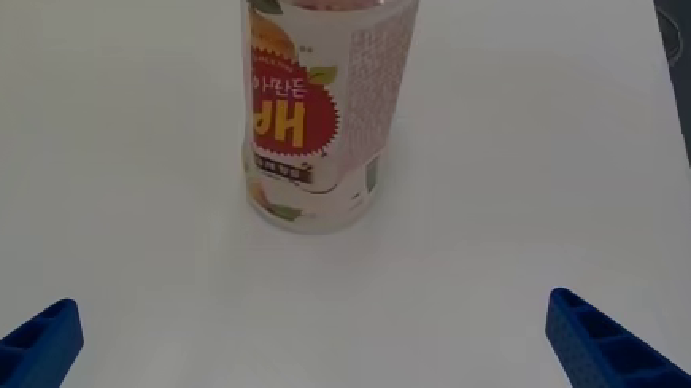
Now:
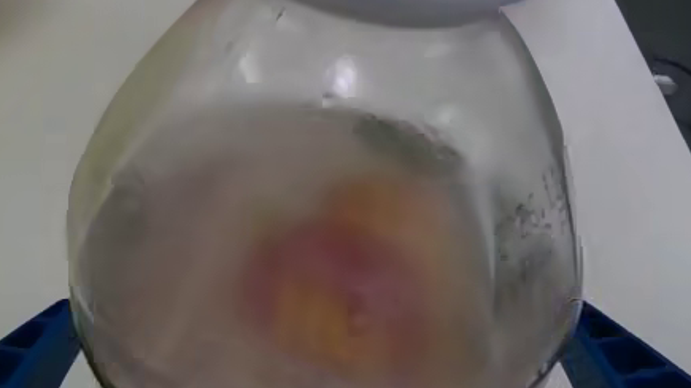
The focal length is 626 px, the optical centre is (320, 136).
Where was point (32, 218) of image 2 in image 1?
[151, 2]
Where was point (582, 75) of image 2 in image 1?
out of view
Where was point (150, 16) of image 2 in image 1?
out of view
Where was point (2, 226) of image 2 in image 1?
[133, 8]
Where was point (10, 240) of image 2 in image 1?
[140, 16]
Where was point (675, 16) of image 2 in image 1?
out of view
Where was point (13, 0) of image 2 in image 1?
out of view
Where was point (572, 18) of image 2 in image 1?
out of view
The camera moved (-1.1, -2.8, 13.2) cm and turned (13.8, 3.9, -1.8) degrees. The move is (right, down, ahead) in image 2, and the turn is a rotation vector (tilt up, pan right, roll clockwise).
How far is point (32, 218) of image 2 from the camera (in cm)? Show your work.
In image 1: (151, 2)
Lens distortion: small
Without the rotation = (151, 2) rotated by (-13.8, -3.9, 1.8) degrees = (111, 148)
Parallax in x = 111 - 32 = 79 px
Pixels from centre = 111 - 320 = -209 px
Depth = (focal length × move right - pixels from centre × move ahead) / parallax = (626 × (-1.1) - (-209) × 13.2) / 79 = (-688.6 - (-2758.8)) / 79 = 2070.2 / 79 = 26.2 cm
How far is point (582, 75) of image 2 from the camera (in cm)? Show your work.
In image 1: out of view, so can't triangulate
Estimated depth ≈ 42.8 cm
